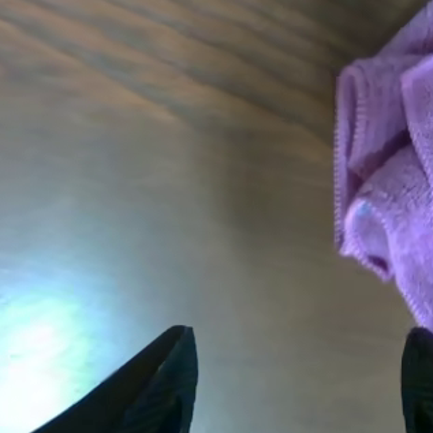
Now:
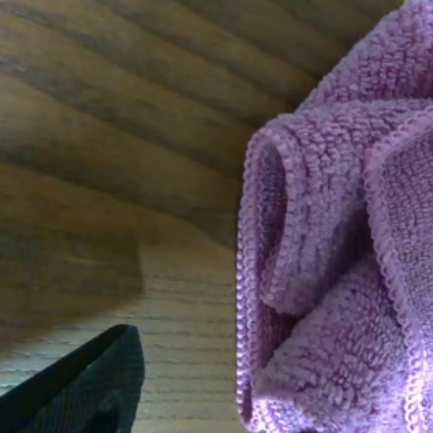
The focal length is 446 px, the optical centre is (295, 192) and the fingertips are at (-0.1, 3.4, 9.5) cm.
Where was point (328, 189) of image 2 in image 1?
[379, 95]
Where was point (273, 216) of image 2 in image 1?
[351, 112]
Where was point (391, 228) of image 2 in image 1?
[417, 118]
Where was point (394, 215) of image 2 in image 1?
[418, 111]
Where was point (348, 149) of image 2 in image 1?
[390, 75]
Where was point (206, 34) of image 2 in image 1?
[316, 30]
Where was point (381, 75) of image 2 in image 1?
[414, 44]
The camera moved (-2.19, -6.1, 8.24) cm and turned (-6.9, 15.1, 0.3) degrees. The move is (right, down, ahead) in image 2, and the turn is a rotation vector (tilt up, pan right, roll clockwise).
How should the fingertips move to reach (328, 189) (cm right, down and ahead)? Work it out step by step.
Same point in image 1: (379, 95)
Lens distortion: small
With the camera's turn undone = (379, 95) rotated by (6.9, -15.1, -0.3) degrees = (260, 38)
Shift in y = 38 − 189 = -151 px
Pixels from centre = 38 − 192 = -154 px
Depth = (focal length × move down − pixels from centre × move ahead) ÷ shift = (446 × (-6.1) − (-154) × 8.24) ÷ (-151) = (-2720.6 − (-1268.96)) ÷ (-151) = -1451.64 ÷ (-151) = 9.6 cm
Right of the camera = (x − centre x) × depth ÷ focal length = (328 − 295) × 9.6 ÷ 446 = 0.7 cm
Down from the camera = (y − centre y) × depth ÷ focal length = (189 − 192) × 9.6 ÷ 446 = -0.1 cm
From the fingertips = (right, down, depth) − fingertips = (0.7, -0.1, 9.6) − (-0.1, 3.4, 9.5) = (0.8, -3.5, 0.1) cm
Would closing now pinch that exact spot? no
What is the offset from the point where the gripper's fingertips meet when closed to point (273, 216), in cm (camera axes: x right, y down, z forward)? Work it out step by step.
Same point in image 1: (351, 112)
Lens distortion: small
With the camera's turn undone = (351, 112) rotated by (6.9, -15.1, -0.3) degrees = (232, 55)
Shift in y = 55 − 216 = -161 px
Pixels from centre = 55 − 192 = -137 px
Depth = (focal length × move down − pixels from centre × move ahead) ÷ shift = (446 × (-6.1) − (-137) × 8.24) ÷ (-161) = (-2720.6 − (-1128.88)) ÷ (-161) = -1591.72 ÷ (-161) = 9.9 cm
Right of the camera = (x − centre x) × depth ÷ focal length = (273 − 295) × 9.9 ÷ 446 = -0.5 cm
Down from the camera = (y − centre y) × depth ÷ focal length = (216 − 192) × 9.9 ÷ 446 = 0.5 cm
From the fingertips = (right, down, depth) − fingertips = (-0.5, 0.5, 9.9) − (-0.1, 3.4, 9.5) = (-0.4, -2.9, 0.4) cm
Would closing now pinch that exact spot? no
